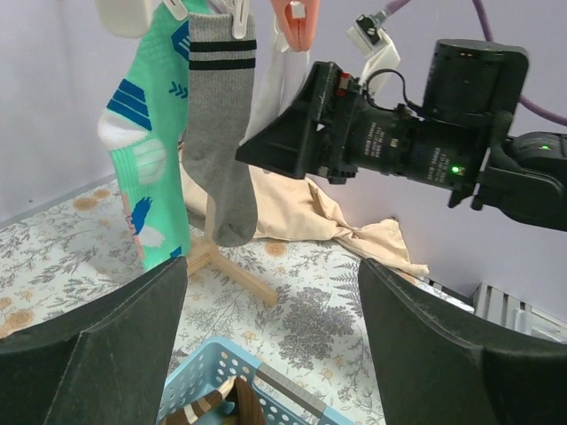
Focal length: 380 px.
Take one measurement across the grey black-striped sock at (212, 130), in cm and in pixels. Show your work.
Real span ≈ 5.7 cm
Edges: (186, 130), (244, 130)
Apparent span = 244 − 186 = 58 px
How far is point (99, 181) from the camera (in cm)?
75.1
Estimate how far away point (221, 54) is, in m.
0.334
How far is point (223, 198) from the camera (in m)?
0.437
